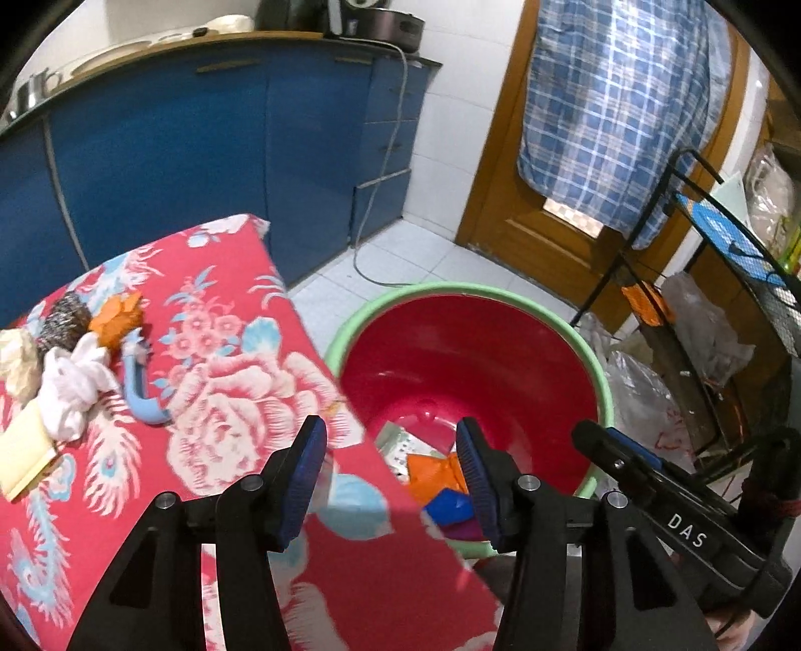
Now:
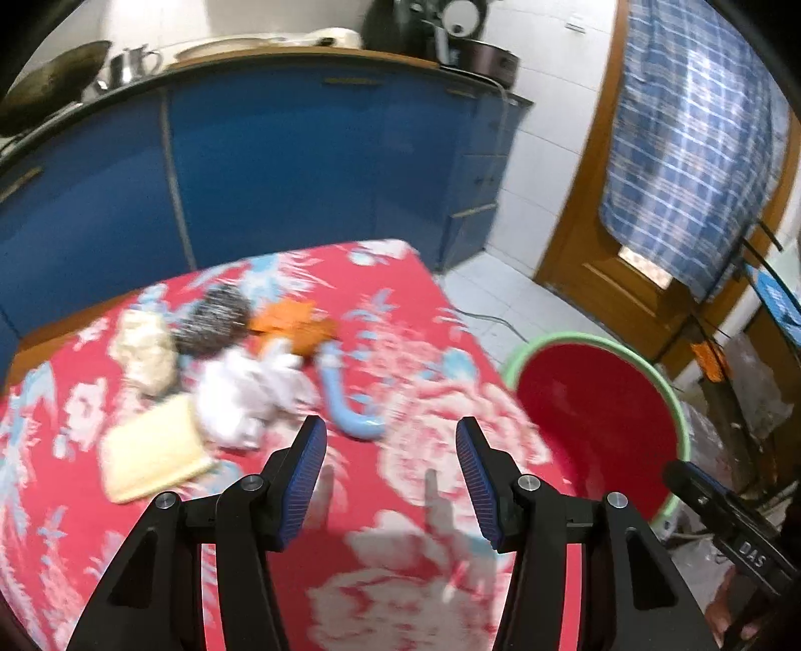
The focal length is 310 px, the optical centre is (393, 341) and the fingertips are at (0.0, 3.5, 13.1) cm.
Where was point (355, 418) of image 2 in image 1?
[138, 404]
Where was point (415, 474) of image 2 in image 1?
[198, 461]
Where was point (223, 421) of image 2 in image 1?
[50, 418]
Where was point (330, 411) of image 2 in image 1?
[125, 399]
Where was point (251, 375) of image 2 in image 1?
[59, 372]
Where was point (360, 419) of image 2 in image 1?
[143, 404]
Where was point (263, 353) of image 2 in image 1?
[75, 351]
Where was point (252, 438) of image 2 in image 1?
[76, 430]
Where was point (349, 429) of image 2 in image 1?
[139, 416]
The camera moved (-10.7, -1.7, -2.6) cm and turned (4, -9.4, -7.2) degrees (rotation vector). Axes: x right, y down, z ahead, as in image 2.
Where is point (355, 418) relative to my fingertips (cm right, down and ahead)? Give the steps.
Match in image 1: (138, 404)
Lens distortion: too large to triangulate
Depth ≈ 18.0 cm
Right of the camera ≈ -2.3 cm
Down from the camera ≈ 4.6 cm
From the fingertips = (right, down, depth) - fingertips = (-2.3, 4.6, 18.0) - (0.0, 3.5, 13.1) = (-2.3, 1.1, 4.9) cm
Between the fingers? no
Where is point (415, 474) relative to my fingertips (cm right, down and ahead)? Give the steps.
Match in image 1: (198, 461)
Lens distortion: too large to triangulate
Depth ≈ 17.6 cm
Right of the camera ≈ 1.3 cm
Down from the camera ≈ 8.1 cm
From the fingertips = (right, down, depth) - fingertips = (1.3, 8.1, 17.6) - (0.0, 3.5, 13.1) = (1.3, 4.6, 4.5) cm
Between the fingers? no
